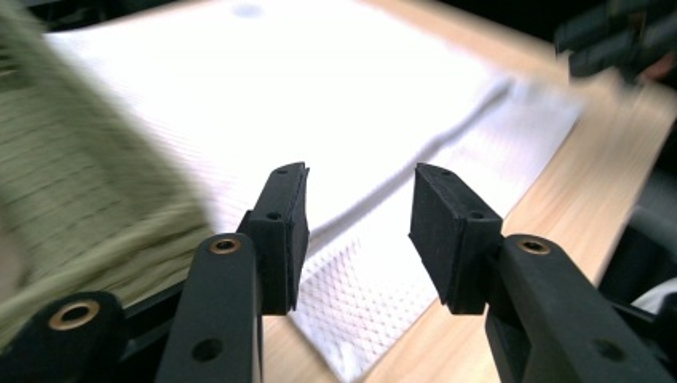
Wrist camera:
The image puts the spot at (x=229, y=117) at a depth of 32 cm.
The segment joining the spot at (x=508, y=185) and the spot at (x=307, y=83) has a length of 22 cm.
The distance between the lens and the spot at (x=503, y=305) is 7 cm.
As the crow flies, the spot at (x=320, y=192) to the spot at (x=503, y=305) is 20 cm.
